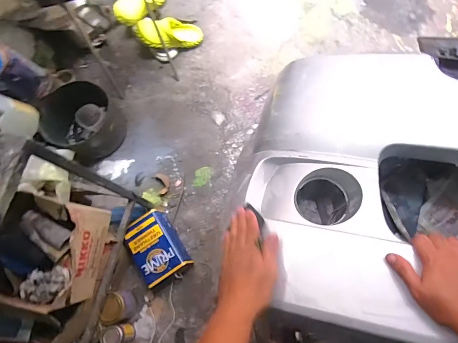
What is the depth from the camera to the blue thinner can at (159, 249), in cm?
129.5
